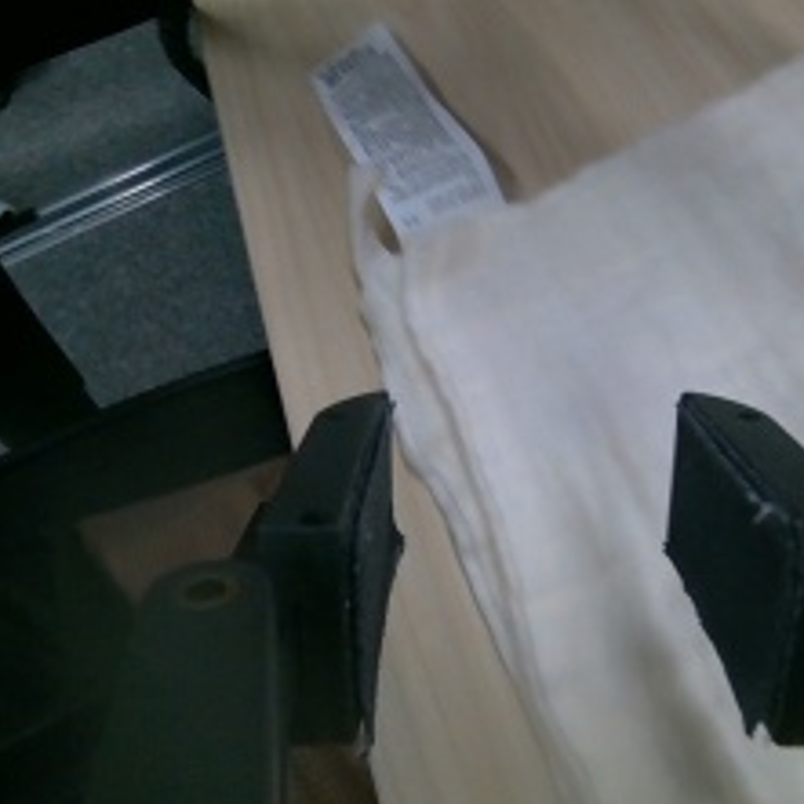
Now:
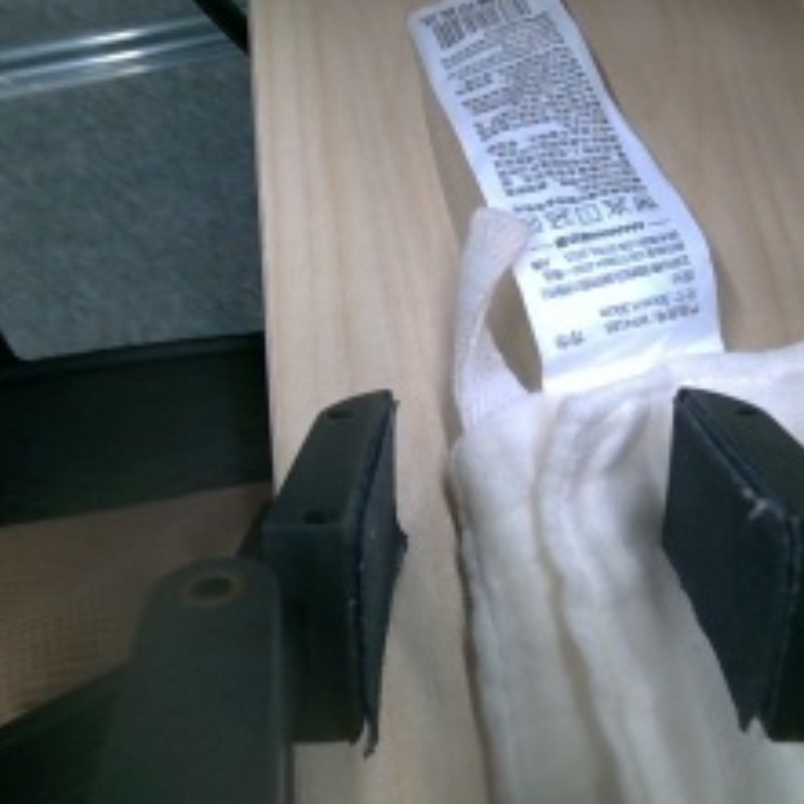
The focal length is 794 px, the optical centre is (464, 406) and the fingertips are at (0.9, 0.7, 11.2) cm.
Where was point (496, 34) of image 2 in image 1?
[359, 71]
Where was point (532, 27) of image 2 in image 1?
[380, 61]
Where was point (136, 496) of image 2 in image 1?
[209, 481]
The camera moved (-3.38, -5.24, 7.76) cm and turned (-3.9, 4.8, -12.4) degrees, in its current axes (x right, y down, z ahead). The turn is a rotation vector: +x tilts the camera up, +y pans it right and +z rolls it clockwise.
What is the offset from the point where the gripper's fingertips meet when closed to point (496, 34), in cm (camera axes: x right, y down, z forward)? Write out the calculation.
Same point in image 1: (359, 71)
Lens distortion: small
Without the rotation = (359, 71) rotated by (3.9, -4.8, 12.4) degrees = (371, -21)
Disparity in x = 371 − 496 = -125 px
Pixels from centre = 371 − 464 = -93 px
Depth = (focal length × move right − pixels from centre × move ahead) ÷ disparity = (794 × (-3.38) − (-93) × 7.76) ÷ (-125) = (-2683.72 − (-721.68)) ÷ (-125) = -1962.04 ÷ (-125) = 15.7 cm
Right of the camera = (x − centre x) × depth ÷ focal length = (496 − 464) × 15.7 ÷ 794 = 0.6 cm
Down from the camera = (y − centre y) × depth ÷ focal length = (34 − 406) × 15.7 ÷ 794 = -7.4 cm
Offset = (right, down, depth) − fingertips = (0.6, -7.4, 15.7) − (0.9, 0.7, 11.2) = (-0.3, -8.1, 4.5) cm
Would closing now pinch that exact spot? no
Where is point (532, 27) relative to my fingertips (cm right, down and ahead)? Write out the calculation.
Same point in image 1: (380, 61)
Lens distortion: small
Without the rotation = (380, 61) rotated by (3.9, -4.8, 12.4) degrees = (394, -26)
Disparity in x = 394 − 532 = -138 px
Pixels from centre = 394 − 464 = -70 px
Depth = (focal length × move right − pixels from centre × move ahead) ÷ disparity = (794 × (-3.38) − (-70) × 7.76) ÷ (-138) = (-2683.72 − (-543.2)) ÷ (-138) = -2140.52 ÷ (-138) = 15.5 cm
Right of the camera = (x − centre x) × depth ÷ focal length = (532 − 464) × 15.5 ÷ 794 = 1.3 cm
Down from the camera = (y − centre y) × depth ÷ focal length = (27 − 406) × 15.5 ÷ 794 = -7.4 cm
Offset = (right, down, depth) − fingertips = (1.3, -7.4, 15.5) − (0.9, 0.7, 11.2) = (0.4, -8.1, 4.3) cm
Would closing now pinch that exact spot? no
